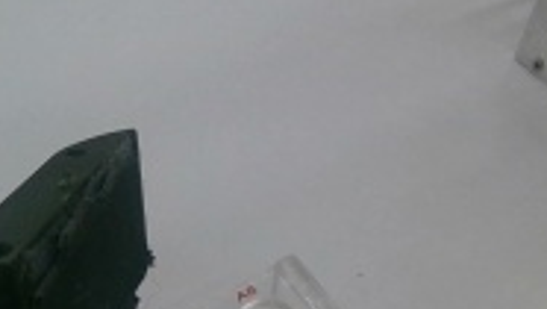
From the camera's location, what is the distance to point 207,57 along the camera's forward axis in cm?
35.2

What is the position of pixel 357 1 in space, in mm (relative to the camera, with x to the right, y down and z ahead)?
(54, -97, 403)

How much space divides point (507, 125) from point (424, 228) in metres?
0.09

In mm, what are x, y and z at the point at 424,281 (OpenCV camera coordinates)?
(62, 51, 256)

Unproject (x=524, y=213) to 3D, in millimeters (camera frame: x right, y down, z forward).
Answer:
(115, 27, 285)

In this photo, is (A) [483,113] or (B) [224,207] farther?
(A) [483,113]

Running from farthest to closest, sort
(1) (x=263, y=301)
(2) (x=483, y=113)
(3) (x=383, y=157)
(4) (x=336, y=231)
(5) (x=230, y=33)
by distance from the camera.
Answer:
(5) (x=230, y=33), (2) (x=483, y=113), (3) (x=383, y=157), (4) (x=336, y=231), (1) (x=263, y=301)

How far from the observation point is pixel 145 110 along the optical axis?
319 millimetres

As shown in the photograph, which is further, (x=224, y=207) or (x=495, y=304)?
(x=224, y=207)

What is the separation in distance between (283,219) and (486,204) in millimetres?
94

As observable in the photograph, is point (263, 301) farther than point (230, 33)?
No

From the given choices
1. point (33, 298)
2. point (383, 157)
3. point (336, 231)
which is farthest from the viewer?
point (383, 157)

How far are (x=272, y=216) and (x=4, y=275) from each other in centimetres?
21.5

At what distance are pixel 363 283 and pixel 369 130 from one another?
0.298 feet

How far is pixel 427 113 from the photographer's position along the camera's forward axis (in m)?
0.33

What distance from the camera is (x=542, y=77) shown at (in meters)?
0.35

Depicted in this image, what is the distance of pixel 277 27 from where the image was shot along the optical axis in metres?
0.38

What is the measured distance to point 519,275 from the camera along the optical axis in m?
0.26

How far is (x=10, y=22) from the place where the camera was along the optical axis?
0.36m

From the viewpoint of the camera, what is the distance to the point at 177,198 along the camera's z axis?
11.04 inches

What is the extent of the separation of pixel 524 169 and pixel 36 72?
0.25 m

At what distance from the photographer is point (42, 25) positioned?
1.193 feet

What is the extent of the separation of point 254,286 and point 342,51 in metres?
0.22
